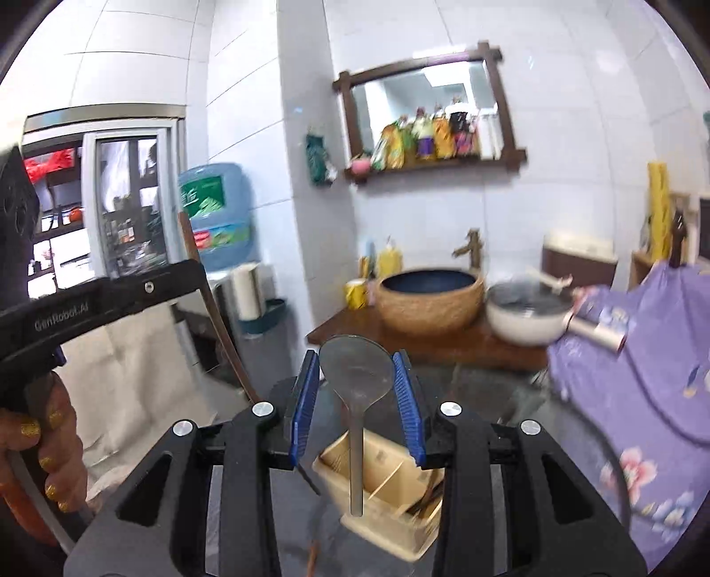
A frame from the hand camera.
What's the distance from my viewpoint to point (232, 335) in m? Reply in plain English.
Along the camera's viewing axis, point (232, 335) is 0.853 metres out.

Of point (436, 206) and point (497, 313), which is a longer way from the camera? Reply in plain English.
From the camera's viewpoint, the farther of point (436, 206) and point (497, 313) is point (436, 206).

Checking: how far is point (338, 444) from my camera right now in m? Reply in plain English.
The depth of point (338, 444) is 0.278 metres.

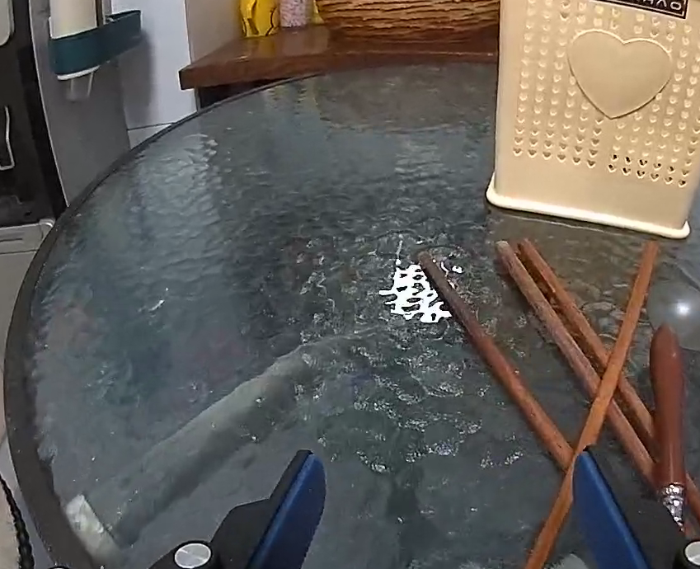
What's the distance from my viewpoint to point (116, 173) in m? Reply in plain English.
Along the camera's viewing axis, point (116, 173) is 0.417 metres out.

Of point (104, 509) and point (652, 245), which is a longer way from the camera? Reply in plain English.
From the camera's viewpoint, the farther of point (104, 509) and point (652, 245) is point (652, 245).

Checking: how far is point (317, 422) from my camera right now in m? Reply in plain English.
The depth of point (317, 422) is 0.186 metres.

